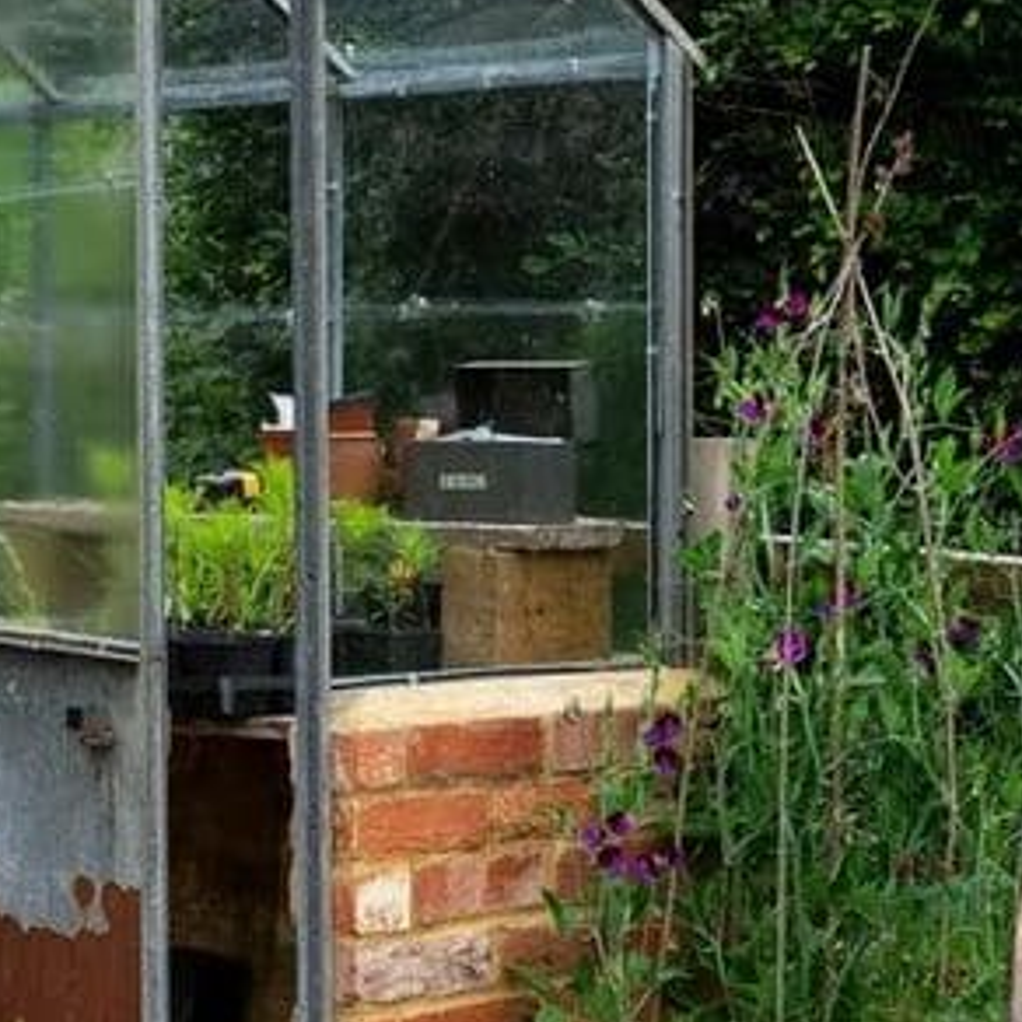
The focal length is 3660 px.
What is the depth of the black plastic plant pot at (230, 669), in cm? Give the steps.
Opposite edges: (167, 675), (294, 675)
Physical span: about 17.2 cm
Apparent span = 294 - 167 = 127 px
Depth = focal length * physical span / apparent span = 3660 * 17.2 / 127 = 495.7 cm
